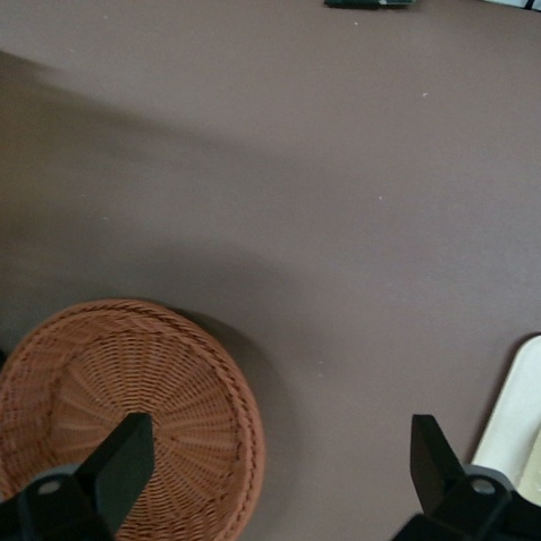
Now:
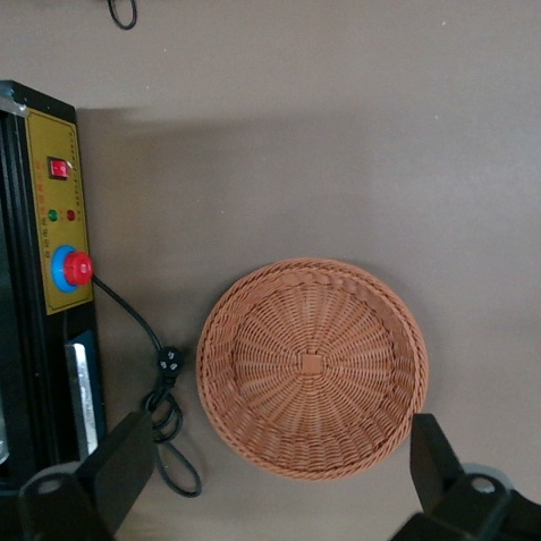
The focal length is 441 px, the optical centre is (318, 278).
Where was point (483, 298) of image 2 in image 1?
[366, 428]
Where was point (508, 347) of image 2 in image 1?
[377, 497]
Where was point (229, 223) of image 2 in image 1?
[107, 234]
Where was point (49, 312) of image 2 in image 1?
out of view
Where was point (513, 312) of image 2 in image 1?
[396, 458]
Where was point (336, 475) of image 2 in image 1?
out of view
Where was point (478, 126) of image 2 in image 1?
[425, 225]
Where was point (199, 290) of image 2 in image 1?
[48, 296]
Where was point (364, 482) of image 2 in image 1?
out of view
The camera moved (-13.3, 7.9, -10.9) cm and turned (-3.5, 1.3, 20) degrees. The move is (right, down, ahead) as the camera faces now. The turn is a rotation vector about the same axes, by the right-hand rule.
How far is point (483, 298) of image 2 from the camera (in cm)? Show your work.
Match in image 1: (366, 428)
Lens distortion: small
Without the rotation = (366, 428) rotated by (3.5, -1.3, -20) degrees = (398, 376)
Disparity in x = 398 - 483 = -85 px
Pixels from centre = 398 - 318 = 80 px
Depth = (focal length * move right - pixels from centre * move ahead) / disparity = (441 * (-13.3) - 80 * (-10.9)) / (-85) = (-5865.3 - (-872)) / (-85) = -4993.3 / (-85) = 58.7 cm
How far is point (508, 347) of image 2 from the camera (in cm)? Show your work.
Match in image 1: (377, 497)
Lens distortion: small
Without the rotation = (377, 497) rotated by (3.5, -1.3, -20) degrees = (430, 434)
Disparity in y = 434 - 347 = 87 px
Pixels from centre = 434 - 278 = 156 px
Depth = (focal length * move down - pixels from centre * move ahead) / disparity = (441 * 7.9 - 156 * (-10.9)) / 87 = (3483.9 - (-1700.4)) / 87 = 5184.3 / 87 = 59.6 cm
